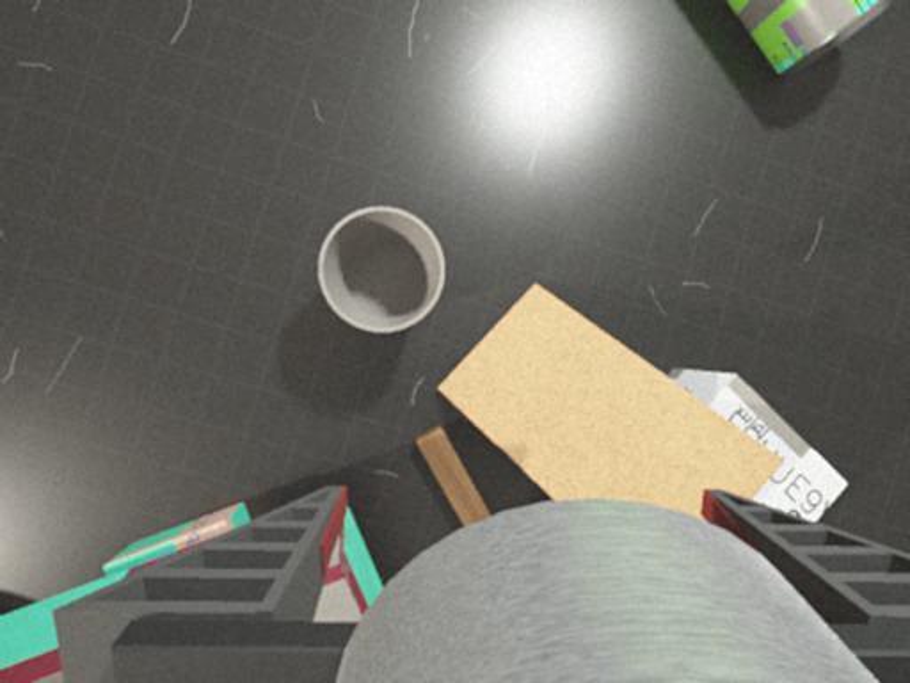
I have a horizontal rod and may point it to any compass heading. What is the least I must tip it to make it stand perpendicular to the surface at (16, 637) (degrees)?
16
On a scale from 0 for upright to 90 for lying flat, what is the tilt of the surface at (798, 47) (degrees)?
14
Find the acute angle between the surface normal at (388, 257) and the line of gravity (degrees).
0
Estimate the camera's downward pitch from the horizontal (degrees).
85
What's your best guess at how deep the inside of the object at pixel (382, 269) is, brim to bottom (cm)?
3.9
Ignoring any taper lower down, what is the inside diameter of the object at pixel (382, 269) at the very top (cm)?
4.7
